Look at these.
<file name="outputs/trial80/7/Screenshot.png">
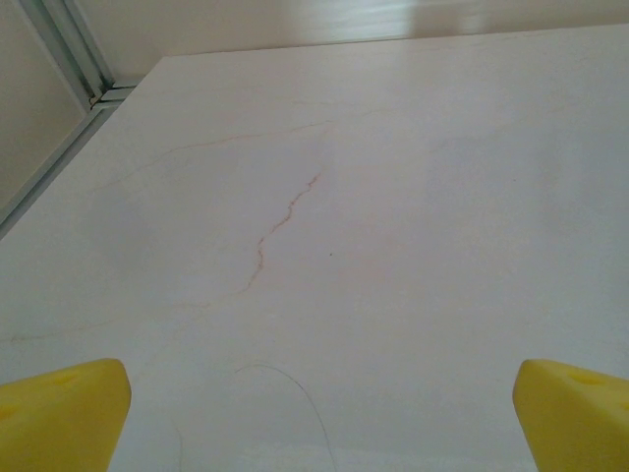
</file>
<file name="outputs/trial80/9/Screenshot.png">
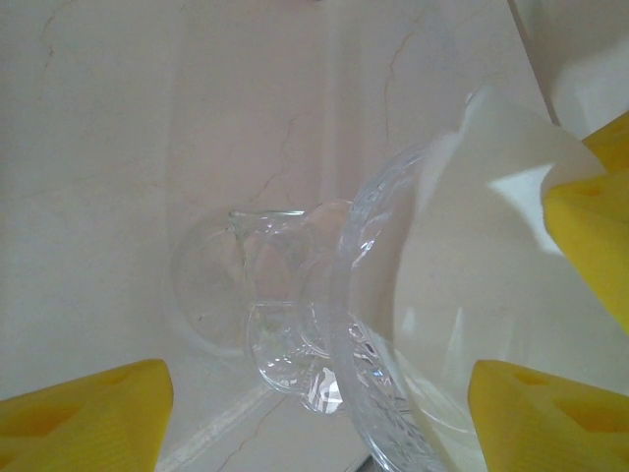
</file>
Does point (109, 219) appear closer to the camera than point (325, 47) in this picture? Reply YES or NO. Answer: YES
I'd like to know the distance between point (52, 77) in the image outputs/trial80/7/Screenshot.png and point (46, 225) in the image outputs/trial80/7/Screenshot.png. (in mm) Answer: 238 millimeters
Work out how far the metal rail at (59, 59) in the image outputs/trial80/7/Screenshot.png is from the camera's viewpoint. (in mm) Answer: 410 millimeters
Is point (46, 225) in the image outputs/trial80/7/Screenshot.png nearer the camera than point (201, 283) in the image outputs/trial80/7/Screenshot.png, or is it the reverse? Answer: point (201, 283) in the image outputs/trial80/7/Screenshot.png
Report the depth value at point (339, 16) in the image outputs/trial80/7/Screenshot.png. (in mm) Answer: 393 millimeters
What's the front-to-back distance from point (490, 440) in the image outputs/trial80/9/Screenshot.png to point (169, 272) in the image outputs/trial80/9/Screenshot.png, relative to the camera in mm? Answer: 165 millimeters
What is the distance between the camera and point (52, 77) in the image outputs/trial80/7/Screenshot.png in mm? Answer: 405 millimeters
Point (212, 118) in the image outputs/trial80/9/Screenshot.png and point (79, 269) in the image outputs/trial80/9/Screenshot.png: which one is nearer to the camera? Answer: point (79, 269) in the image outputs/trial80/9/Screenshot.png
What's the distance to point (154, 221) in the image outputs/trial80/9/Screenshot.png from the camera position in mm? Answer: 249 millimeters
